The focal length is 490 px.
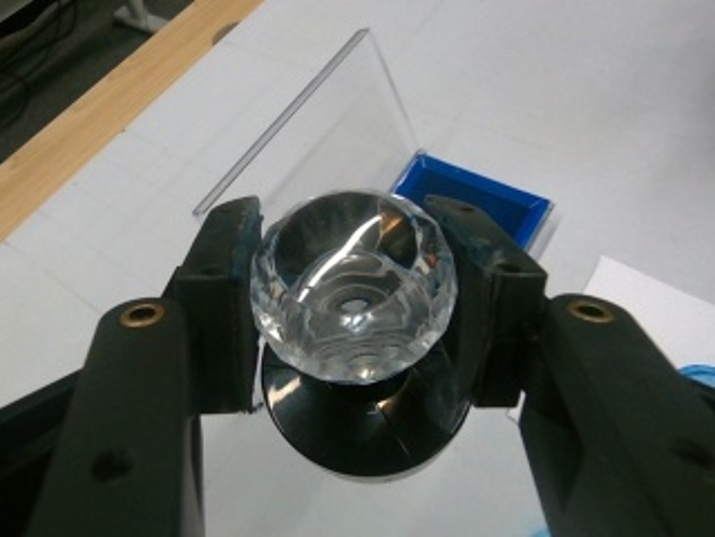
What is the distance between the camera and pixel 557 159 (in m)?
0.314

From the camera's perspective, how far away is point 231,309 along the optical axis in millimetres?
78

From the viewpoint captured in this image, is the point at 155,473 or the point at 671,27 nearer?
the point at 155,473

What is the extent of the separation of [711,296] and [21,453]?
0.989 ft

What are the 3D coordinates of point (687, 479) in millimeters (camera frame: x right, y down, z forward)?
(33, 21, 52)

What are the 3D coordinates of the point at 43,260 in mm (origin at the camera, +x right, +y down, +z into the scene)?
(-211, -5, 308)

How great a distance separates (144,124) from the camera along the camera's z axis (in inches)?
14.42

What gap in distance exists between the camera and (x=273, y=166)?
230mm

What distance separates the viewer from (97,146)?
0.383 meters

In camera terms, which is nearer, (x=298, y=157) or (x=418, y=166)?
(x=298, y=157)

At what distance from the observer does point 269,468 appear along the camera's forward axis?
0.232 m

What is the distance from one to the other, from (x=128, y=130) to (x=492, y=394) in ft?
1.200

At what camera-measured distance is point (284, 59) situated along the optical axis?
15.35 inches

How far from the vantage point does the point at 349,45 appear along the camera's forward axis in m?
0.249

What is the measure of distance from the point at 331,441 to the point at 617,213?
0.257m

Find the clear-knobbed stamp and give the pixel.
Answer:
(354, 289)

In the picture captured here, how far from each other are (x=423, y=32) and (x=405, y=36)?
14 mm

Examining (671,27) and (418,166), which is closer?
(418,166)
